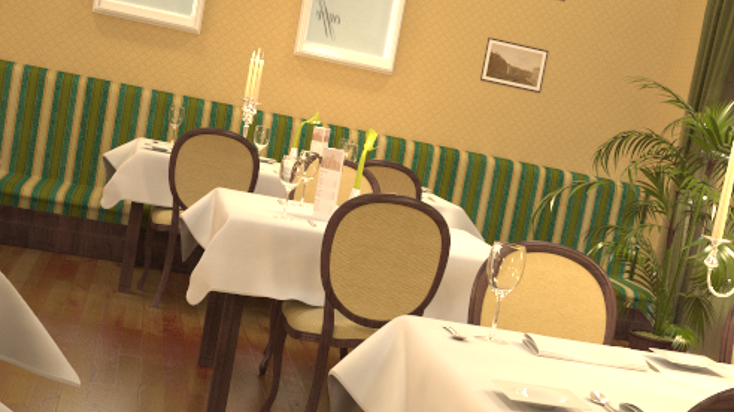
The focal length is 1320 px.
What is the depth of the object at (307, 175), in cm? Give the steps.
Edges: (310, 148), (303, 202)
Physical size ≈ 22.5 cm
Apparent size = √((310 - 303)² + (202 - 148)²) = 54 px
Depth = focal length × physical size / apparent size = 1320 × 22.5 / 54 = 550.0 cm
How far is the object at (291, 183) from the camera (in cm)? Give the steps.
Edges: (286, 154), (285, 215)
Physical size ≈ 22.5 cm
Apparent size = √((286 - 285)² + (215 - 154)²) = 61 px
Depth = focal length × physical size / apparent size = 1320 × 22.5 / 61 = 486.9 cm
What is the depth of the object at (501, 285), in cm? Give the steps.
Edges: (513, 243), (491, 328)
Physical size ≈ 20.3 cm
Apparent size = √((513 - 491)² + (328 - 243)²) = 88 px
Depth = focal length × physical size / apparent size = 1320 × 20.3 / 88 = 304.5 cm
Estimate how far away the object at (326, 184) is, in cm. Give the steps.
Edges: (333, 148), (323, 221)
Physical size ≈ 28.6 cm
Apparent size = √((333 - 323)² + (221 - 148)²) = 74 px
Depth = focal length × physical size / apparent size = 1320 × 28.6 / 74 = 510.2 cm
